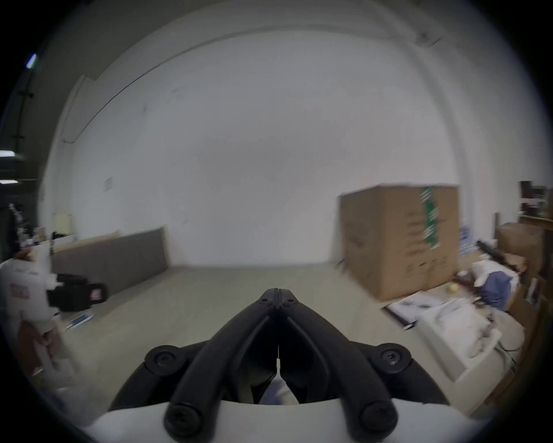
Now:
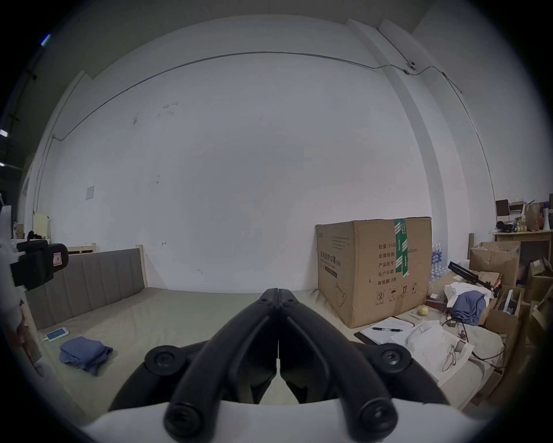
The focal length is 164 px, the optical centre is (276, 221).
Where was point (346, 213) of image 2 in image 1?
[370, 182]
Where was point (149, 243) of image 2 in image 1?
[172, 222]
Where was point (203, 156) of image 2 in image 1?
[218, 132]
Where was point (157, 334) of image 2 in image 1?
[179, 312]
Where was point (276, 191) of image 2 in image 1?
[297, 161]
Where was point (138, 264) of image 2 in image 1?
[161, 244]
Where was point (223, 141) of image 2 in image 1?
[238, 115]
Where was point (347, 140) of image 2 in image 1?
[367, 107]
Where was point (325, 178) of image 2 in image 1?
[346, 145]
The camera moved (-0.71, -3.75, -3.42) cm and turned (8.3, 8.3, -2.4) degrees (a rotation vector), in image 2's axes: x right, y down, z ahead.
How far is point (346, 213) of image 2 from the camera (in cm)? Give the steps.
In image 1: (370, 182)
Lens distortion: too large to triangulate
Depth by eye ≈ 124.8 cm
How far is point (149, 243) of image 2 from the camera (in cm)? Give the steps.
In image 1: (172, 222)
Lens distortion: too large to triangulate
Depth by eye ≈ 116.5 cm
